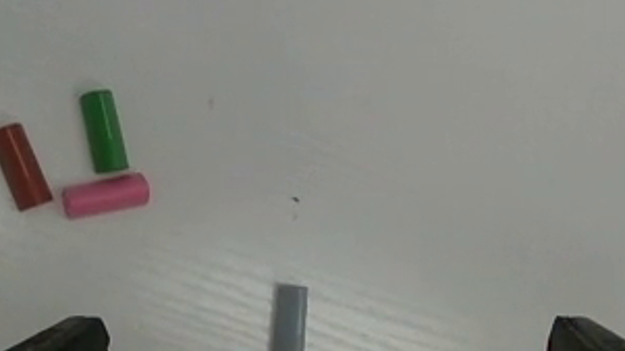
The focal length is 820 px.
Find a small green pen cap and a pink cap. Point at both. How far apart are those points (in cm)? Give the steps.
Small green pen cap: at (96, 104), depth ~ 30.1 cm
Pink cap: at (96, 198), depth ~ 30.0 cm
Offset across the image ~ 3.5 cm
Depth offset = 30.1 - 30.0 = 0.1 cm
Distance = sqrt(offset across the image**2 + depth offset**2) = sqrt(3.5**2 + 0.1**2) = 3.5 cm
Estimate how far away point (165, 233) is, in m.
0.318
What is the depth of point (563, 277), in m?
0.421
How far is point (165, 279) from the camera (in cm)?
31.8
